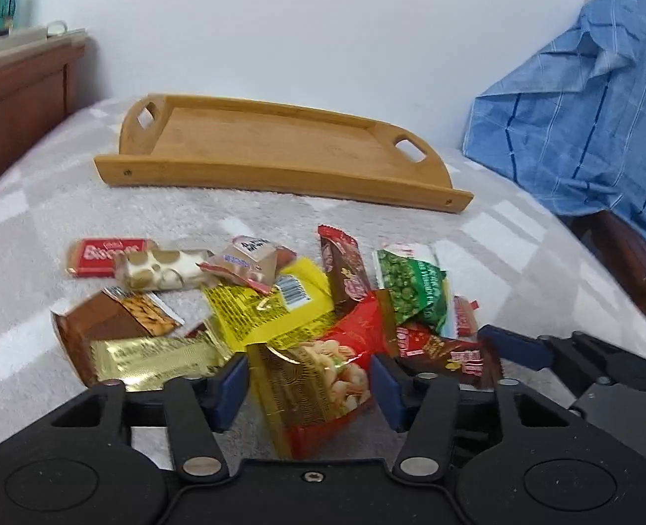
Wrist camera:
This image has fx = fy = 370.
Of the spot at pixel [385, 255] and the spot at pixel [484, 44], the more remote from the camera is the spot at pixel [484, 44].
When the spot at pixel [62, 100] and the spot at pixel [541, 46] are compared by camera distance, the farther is the spot at pixel [541, 46].
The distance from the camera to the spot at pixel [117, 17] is 49.9 centimetres.
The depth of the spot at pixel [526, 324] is 27.8 centimetres.
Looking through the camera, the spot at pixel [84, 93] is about 57.2 centimetres away.
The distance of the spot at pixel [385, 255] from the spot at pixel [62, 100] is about 58.1 centimetres.
